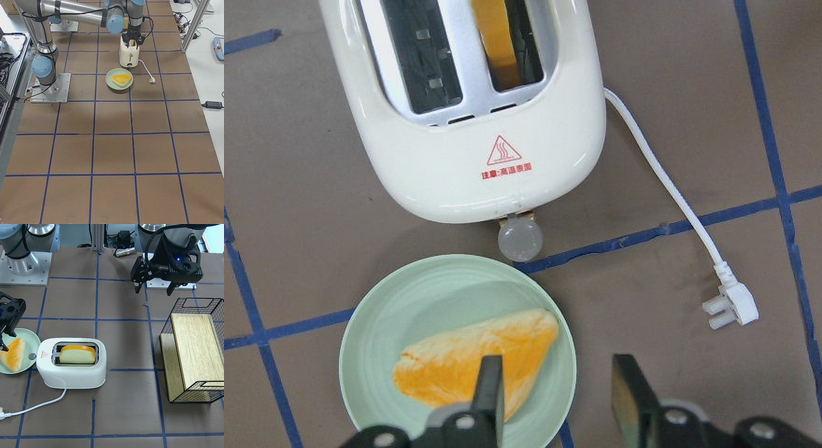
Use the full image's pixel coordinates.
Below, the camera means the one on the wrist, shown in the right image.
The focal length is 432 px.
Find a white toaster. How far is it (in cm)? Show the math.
Location: (494, 158)
Edges: (352, 111), (604, 111)
Size in the image = 604 - 352 = 252 px
True size ≈ 12.7 cm
Distance from the camera = focal length × true size / size in the image = 432 × 12.7 / 252 = 21.8 cm
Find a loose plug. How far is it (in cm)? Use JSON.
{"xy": [729, 308], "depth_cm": 37.3}
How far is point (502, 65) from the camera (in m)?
0.221
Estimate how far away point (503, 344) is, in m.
0.340
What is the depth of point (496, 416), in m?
0.120
